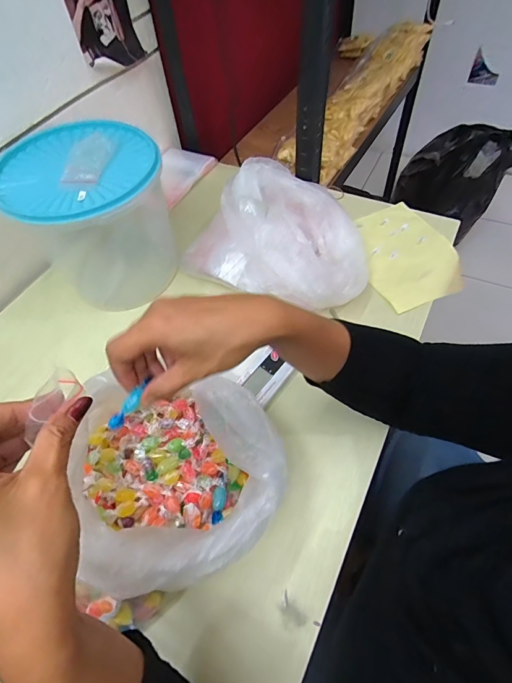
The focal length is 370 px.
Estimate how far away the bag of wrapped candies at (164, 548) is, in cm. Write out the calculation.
Edge pixels: (110, 371), (110, 596)
Real size ≈ 23.1 cm
Size in the image = 596 − 371 = 225 px
Depth = focal length × real size ÷ size in the image = 370 × 23.1 ÷ 225 = 38.0 cm
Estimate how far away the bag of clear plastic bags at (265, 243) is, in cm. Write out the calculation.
Edge pixels: (220, 201), (367, 284)
Real size ≈ 25.3 cm
Size in the image = √((367 − 220)² + (284 − 201)²) = 169 px
Depth = focal length × real size ÷ size in the image = 370 × 25.3 ÷ 169 = 55.4 cm
